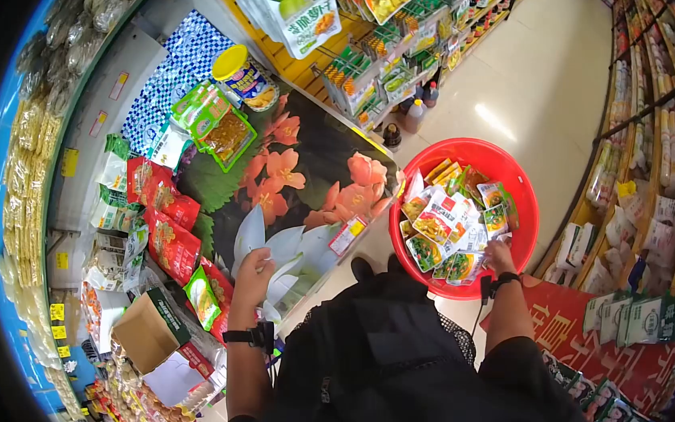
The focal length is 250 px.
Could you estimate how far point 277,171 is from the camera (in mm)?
600

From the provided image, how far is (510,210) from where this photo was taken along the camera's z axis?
761 millimetres

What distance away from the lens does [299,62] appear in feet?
2.186

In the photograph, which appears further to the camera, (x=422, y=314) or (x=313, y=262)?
(x=313, y=262)

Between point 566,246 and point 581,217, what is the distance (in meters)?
0.321

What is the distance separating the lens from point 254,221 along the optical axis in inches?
23.39

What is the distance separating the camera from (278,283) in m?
0.560

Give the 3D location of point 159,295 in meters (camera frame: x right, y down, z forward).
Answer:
(-0.520, 0.246, 0.547)

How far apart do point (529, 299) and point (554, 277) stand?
0.213 m

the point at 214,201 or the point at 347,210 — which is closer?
the point at 347,210

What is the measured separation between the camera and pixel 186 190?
686mm

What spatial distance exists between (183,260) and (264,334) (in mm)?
360

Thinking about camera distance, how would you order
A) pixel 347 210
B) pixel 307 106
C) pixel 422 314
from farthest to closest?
pixel 307 106 → pixel 347 210 → pixel 422 314

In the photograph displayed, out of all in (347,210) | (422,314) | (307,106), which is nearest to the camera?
(422,314)

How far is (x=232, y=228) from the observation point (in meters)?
0.612

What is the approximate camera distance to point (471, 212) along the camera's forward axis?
0.738m

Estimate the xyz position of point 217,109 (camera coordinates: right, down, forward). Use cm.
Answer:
(-35.7, -28.9, 61.6)

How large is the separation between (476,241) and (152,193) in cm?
109.5

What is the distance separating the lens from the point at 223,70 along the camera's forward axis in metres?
0.461

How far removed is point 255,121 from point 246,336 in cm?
54.7

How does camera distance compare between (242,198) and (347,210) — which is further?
(242,198)

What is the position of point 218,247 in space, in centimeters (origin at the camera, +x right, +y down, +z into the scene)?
(-32.9, 10.3, 62.1)

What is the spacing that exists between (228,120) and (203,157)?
0.481ft
